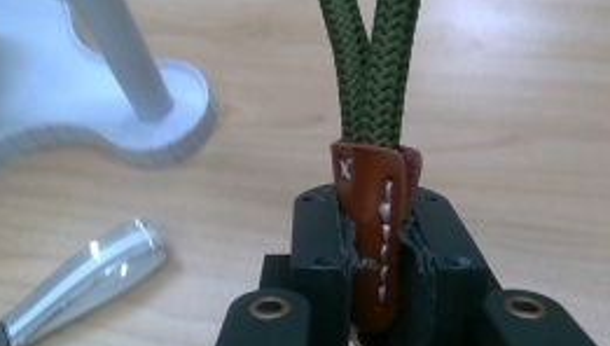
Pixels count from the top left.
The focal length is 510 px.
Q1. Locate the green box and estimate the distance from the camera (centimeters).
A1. The camera can't see the green box from here.

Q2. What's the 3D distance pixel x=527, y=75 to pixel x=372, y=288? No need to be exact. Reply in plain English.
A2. The vector from pixel x=527, y=75 to pixel x=372, y=288 has a length of 22 cm.

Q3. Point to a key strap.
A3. x=375, y=225

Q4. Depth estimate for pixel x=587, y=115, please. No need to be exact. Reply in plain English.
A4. Pixel x=587, y=115 has a depth from the camera of 25 cm.

